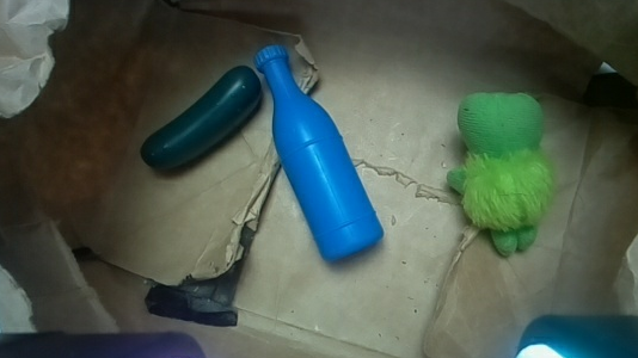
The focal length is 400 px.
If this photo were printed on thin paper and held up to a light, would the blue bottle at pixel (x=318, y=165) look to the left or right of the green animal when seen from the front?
Left
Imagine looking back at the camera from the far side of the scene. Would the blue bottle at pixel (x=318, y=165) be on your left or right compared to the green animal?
Right
